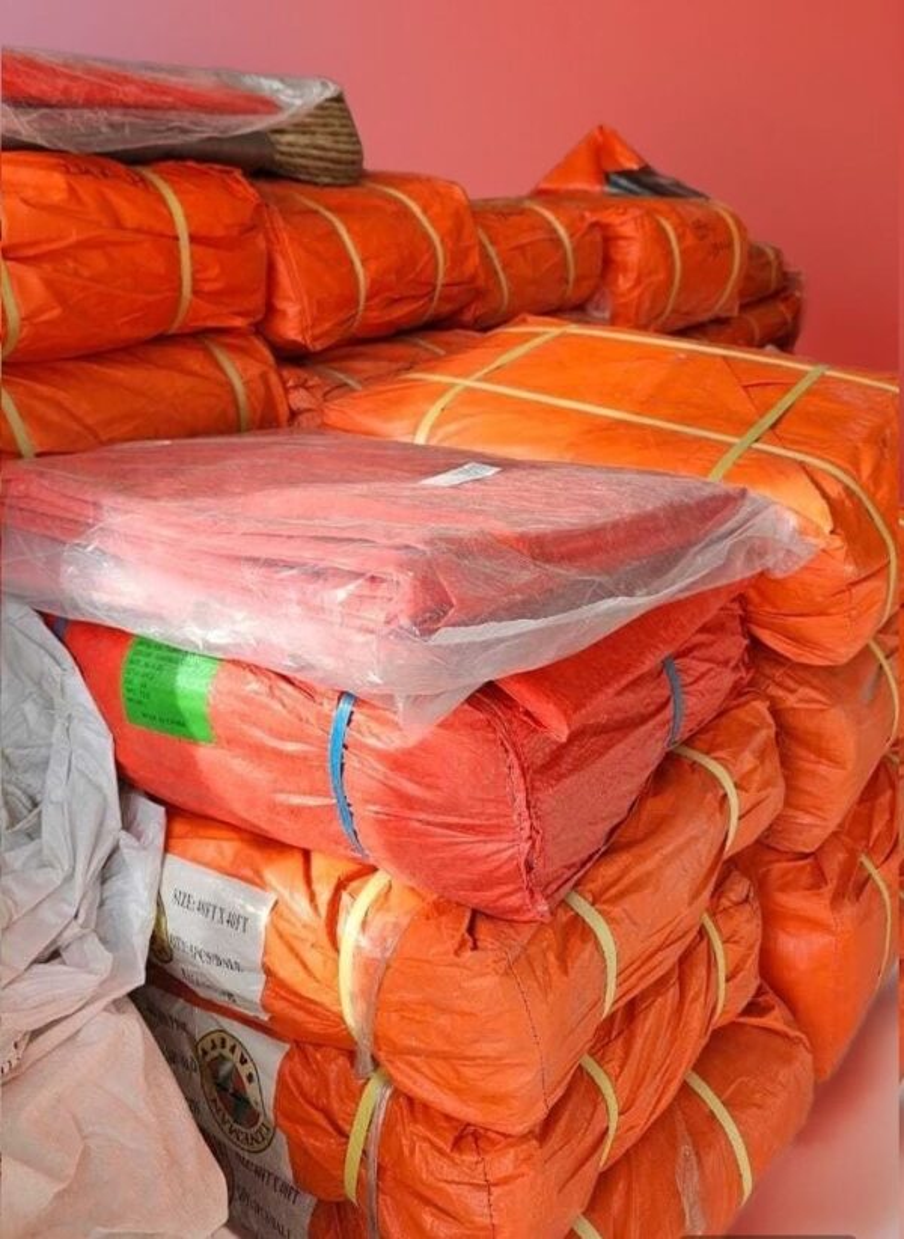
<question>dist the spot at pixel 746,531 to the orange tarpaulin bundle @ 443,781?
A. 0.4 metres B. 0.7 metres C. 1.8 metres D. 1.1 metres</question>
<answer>B.</answer>
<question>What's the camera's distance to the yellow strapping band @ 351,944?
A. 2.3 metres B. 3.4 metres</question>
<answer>A.</answer>
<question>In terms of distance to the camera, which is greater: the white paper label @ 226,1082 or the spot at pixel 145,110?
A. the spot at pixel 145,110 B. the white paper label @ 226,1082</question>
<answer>A.</answer>
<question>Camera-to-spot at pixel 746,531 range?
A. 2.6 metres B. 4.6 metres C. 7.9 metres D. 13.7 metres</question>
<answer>A.</answer>
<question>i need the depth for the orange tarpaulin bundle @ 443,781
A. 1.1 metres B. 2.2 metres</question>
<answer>B.</answer>
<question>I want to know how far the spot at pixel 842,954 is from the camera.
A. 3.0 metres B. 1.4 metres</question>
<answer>A.</answer>
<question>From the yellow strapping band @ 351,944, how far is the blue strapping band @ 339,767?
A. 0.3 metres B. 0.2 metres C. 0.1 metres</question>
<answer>B.</answer>
